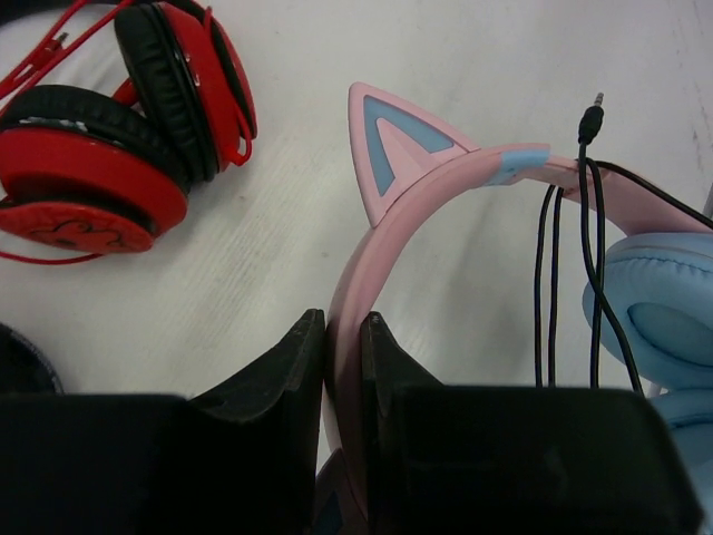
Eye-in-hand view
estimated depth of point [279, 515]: 7.3 centimetres
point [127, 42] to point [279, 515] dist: 20.1 centimetres
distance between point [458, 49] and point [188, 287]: 25.8 centimetres
